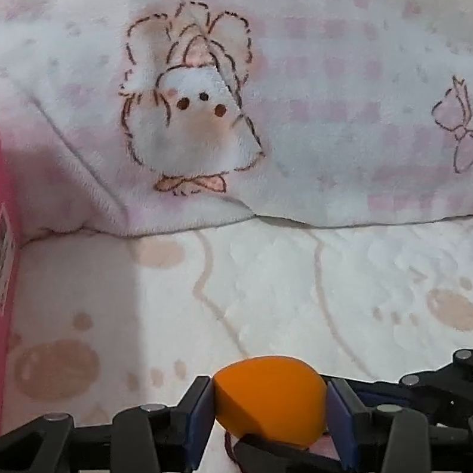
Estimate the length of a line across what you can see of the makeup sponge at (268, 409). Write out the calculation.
True size ~ 2.9 cm
Edge pixels: (267, 439), (270, 356)
Apparent size = sqrt((270 - 267)**2 + (439 - 356)**2) = 83 px
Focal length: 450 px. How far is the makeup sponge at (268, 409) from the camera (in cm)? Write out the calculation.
Depth = focal length * true size / apparent size = 450 * 2.9 / 83 = 15.7 cm
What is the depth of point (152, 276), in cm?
26.6
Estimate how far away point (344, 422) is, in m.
0.117
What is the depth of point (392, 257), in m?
0.321
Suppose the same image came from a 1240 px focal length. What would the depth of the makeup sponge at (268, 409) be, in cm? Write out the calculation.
Depth = focal length * true size / apparent size = 1240 * 2.9 / 83 = 43.3 cm
